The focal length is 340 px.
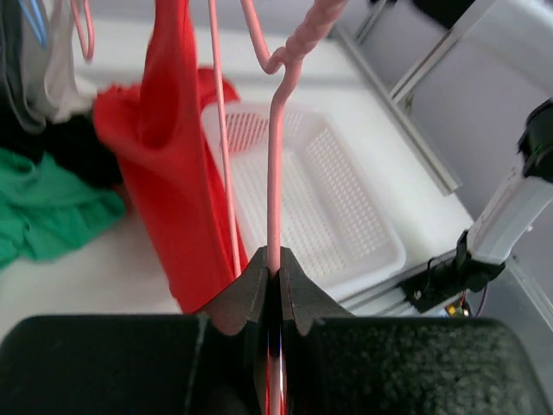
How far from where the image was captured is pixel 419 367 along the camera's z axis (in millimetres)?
31

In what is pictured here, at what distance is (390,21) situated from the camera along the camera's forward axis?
3.337 feet

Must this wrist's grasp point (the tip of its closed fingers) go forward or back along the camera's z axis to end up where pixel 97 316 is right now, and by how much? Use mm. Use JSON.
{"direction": "back", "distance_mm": 115}

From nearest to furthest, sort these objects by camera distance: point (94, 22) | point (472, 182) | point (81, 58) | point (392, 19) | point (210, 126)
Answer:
1. point (210, 126)
2. point (81, 58)
3. point (94, 22)
4. point (472, 182)
5. point (392, 19)

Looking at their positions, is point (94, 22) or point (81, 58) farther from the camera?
point (94, 22)

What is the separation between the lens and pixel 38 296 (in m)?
0.42

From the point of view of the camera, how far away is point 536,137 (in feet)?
1.34

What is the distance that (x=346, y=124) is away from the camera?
847mm

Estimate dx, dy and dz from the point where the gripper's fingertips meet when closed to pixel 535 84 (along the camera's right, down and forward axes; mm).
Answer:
(273, -153, 204)

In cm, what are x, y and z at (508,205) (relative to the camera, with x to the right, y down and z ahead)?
(32.4, -1.1, 47.3)

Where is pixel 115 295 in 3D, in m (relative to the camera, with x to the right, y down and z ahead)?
(-0.220, 0.111, 0.453)

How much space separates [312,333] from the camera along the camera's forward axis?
0.04 metres

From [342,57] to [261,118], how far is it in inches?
21.51

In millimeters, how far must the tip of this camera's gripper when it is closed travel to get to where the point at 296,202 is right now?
507

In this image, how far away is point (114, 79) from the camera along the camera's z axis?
0.63m

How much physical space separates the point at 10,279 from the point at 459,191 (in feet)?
3.19

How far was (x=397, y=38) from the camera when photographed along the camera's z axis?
1.01m

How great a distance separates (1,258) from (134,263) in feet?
0.50

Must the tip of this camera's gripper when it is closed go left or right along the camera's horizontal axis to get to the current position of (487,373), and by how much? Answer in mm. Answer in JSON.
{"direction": "right", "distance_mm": 21}

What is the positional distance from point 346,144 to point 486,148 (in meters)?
0.44

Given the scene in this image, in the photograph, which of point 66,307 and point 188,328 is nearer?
point 188,328

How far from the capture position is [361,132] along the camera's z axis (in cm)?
85.6

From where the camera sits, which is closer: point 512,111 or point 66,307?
point 66,307

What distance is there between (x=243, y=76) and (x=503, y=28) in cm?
56.6

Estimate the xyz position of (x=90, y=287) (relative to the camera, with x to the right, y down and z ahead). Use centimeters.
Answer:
(-25.0, 9.9, 44.6)

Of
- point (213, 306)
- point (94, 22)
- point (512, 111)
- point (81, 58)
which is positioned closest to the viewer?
point (213, 306)

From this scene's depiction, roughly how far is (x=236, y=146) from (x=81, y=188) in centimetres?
27.1
